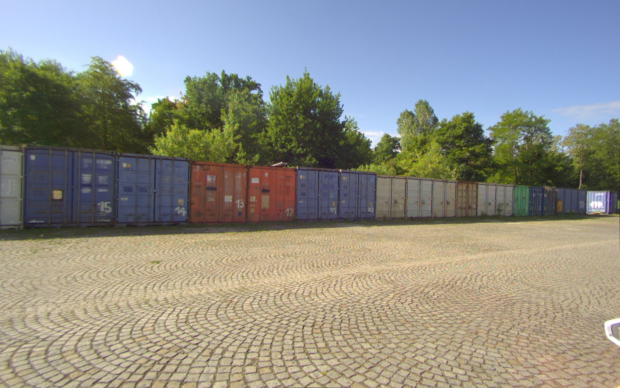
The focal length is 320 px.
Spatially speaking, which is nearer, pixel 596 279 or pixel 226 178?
pixel 596 279

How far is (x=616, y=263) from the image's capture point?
7.36m

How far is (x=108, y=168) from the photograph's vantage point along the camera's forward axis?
451 inches

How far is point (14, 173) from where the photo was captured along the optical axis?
33.4ft

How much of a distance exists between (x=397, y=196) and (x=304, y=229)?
899 cm

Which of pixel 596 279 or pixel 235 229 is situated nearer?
pixel 596 279

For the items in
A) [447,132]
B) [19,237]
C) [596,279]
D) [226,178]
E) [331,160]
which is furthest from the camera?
[447,132]

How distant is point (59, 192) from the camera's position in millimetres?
10711

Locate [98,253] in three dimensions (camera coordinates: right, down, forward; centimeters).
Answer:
(-477, 122, 708)

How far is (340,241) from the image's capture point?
9638 millimetres

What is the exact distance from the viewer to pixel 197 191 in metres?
13.1

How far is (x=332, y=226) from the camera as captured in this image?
1320cm

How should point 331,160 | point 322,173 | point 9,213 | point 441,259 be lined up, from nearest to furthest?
point 441,259 → point 9,213 → point 322,173 → point 331,160

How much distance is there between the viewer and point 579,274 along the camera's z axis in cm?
615

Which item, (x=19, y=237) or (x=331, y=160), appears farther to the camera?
(x=331, y=160)

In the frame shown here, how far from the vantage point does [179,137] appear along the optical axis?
57.5 ft

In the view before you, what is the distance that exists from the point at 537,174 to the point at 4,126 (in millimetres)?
66795

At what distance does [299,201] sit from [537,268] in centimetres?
1041

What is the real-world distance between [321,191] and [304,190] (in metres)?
1.05

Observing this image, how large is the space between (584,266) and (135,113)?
3491 cm

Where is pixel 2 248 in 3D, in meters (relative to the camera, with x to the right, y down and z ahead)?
(-6.90, 1.12, 7.07)

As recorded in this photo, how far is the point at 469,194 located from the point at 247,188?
16.7 meters

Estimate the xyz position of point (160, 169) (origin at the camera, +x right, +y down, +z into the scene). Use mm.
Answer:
(-5875, -1008, 12335)
